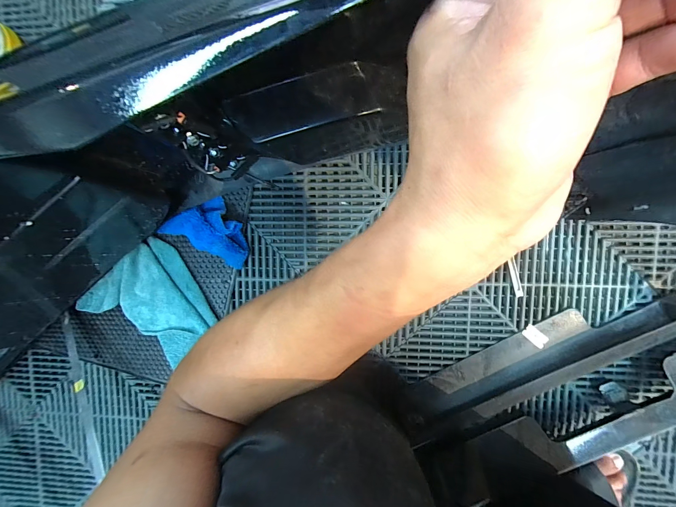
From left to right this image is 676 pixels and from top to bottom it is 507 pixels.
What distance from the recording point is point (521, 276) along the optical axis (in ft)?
1.59

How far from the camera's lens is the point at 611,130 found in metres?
0.36

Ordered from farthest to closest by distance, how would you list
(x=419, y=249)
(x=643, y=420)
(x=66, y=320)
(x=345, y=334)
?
(x=66, y=320), (x=643, y=420), (x=345, y=334), (x=419, y=249)

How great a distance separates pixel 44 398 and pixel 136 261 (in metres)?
0.39

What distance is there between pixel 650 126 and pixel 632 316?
30.7 cm

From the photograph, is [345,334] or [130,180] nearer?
[345,334]

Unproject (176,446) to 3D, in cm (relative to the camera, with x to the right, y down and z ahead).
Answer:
(-9.4, 11.2, 17.2)

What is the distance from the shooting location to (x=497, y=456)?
0.46m

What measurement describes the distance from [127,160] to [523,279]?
1.982 ft

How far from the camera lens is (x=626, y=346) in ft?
1.47

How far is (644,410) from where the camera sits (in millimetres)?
428

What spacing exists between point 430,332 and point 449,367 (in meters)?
0.07

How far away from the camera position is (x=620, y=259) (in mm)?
470

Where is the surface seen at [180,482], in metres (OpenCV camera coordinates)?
(-0.082, 0.119, 0.154)

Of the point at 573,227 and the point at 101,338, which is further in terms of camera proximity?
the point at 101,338

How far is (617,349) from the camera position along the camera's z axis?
45.3 cm

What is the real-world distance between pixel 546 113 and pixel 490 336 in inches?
19.95

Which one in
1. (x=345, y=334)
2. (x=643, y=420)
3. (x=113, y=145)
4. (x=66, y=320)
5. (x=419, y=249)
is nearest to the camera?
(x=419, y=249)

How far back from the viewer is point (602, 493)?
43.7 centimetres

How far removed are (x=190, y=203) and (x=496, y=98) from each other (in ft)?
1.72

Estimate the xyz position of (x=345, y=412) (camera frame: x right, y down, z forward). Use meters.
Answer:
(0.004, 0.086, 0.159)

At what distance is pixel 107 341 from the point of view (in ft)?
1.89

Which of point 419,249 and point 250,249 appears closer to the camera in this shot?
point 419,249
